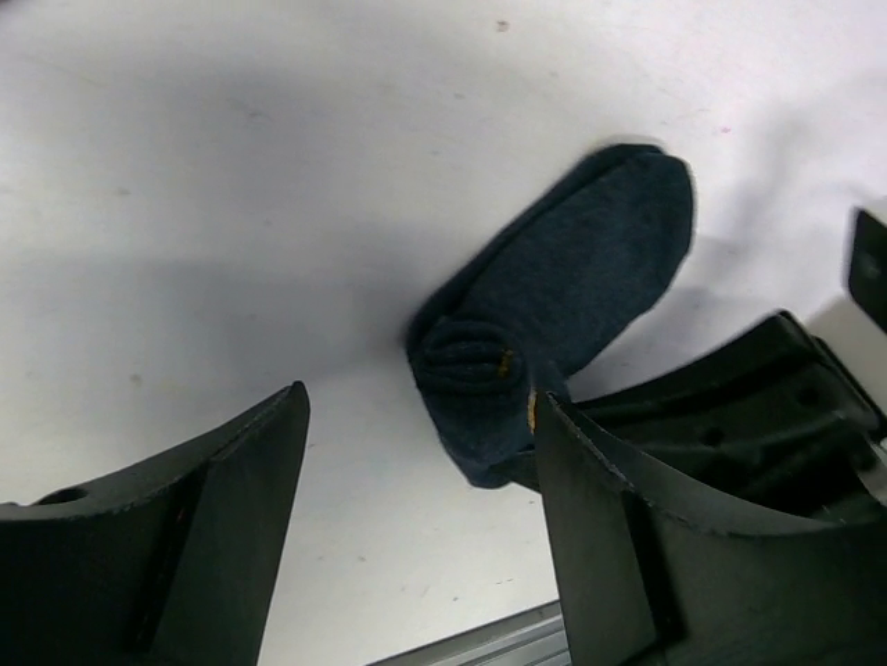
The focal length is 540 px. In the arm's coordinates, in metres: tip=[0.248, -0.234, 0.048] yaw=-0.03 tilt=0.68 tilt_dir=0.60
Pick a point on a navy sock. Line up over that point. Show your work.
Navy sock: at (596, 250)
Where the gripper would land: (358, 340)
Offset right in the image ≈ 0.096 m
Offset up in the image ≈ 0.016 m
Image right, in the arm's axes = (cos(yaw), sin(yaw)) = (cos(-0.03), sin(-0.03)) = (1.000, -0.030)
Image up, in the arm's axes = (-sin(yaw), cos(yaw)) = (0.030, 1.000)
Move = offset right × image right + offset up × image up = 0.096 × (1.000, -0.030) + 0.016 × (0.030, 1.000) = (0.096, 0.013) m
Goal = tip + move = (0.248, -0.234) + (0.096, 0.013) = (0.344, -0.221) m
Length of the move = √(0.096² + 0.013²) = 0.097 m
Lined up before the move (within 0.02 m)? 0.097 ≥ 0.02, so no
